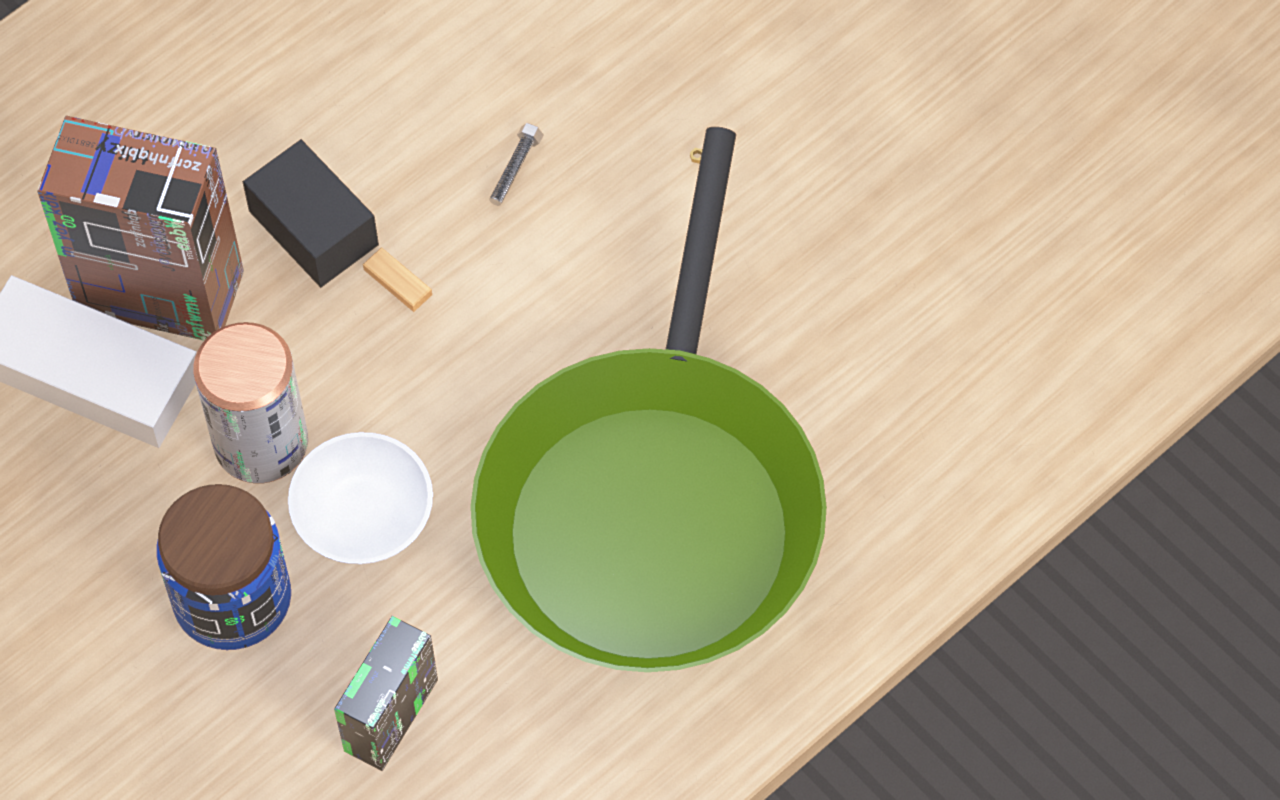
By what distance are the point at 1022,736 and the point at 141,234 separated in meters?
1.24

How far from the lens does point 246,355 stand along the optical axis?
7.703 ft

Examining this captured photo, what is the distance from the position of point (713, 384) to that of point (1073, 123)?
13.73 inches

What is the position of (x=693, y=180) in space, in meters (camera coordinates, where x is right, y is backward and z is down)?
(0.038, -2.545, -0.158)

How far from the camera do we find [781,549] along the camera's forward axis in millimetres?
2411

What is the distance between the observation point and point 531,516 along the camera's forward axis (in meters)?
2.42

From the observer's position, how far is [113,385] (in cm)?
243.7

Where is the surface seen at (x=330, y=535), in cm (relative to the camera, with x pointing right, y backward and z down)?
(-21.2, -241.7, 9.3)

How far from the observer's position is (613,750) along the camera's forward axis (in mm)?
2352

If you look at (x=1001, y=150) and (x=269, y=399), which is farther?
(x=1001, y=150)

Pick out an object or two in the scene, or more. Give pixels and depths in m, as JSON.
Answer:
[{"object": "block", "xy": [397, 279], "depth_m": 2.499}, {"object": "pan", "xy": [652, 490], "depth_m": 2.432}]

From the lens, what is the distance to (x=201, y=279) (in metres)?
2.40

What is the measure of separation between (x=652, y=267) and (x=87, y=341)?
0.40 metres

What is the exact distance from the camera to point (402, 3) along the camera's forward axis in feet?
8.57

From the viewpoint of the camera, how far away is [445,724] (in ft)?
7.75

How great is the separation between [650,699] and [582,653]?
0.06 metres

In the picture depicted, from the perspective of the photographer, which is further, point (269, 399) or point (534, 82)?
point (534, 82)
